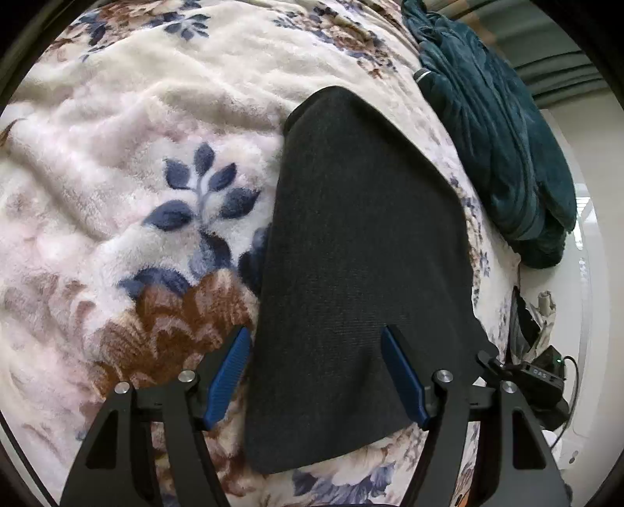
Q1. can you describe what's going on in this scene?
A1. a wrist or hand-held camera looks down at a dark folded piece of fabric lying on a plush, pale blanket with blue and brown flowers. two black gripper fingers with blue pads reach in from the bottom of the view. a bunched-up teal fabric item sits toward the upper right, next to a pale surface.

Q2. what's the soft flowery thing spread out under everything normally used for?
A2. keeping warm, usually in bed

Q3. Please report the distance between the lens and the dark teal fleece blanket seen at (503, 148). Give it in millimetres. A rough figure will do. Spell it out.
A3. three hundred twenty-seven millimetres

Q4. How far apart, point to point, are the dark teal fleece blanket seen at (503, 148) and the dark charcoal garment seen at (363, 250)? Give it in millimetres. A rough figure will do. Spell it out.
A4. four hundred forty-five millimetres

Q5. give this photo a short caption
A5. dark folded cloth on a floral blanket

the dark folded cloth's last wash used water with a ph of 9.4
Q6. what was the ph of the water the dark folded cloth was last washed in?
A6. ph 9.4

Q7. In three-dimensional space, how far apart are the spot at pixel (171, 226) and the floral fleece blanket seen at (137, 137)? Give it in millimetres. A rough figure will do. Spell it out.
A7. sixty-three millimetres

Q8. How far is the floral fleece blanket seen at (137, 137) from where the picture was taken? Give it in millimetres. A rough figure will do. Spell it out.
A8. ninety-six millimetres

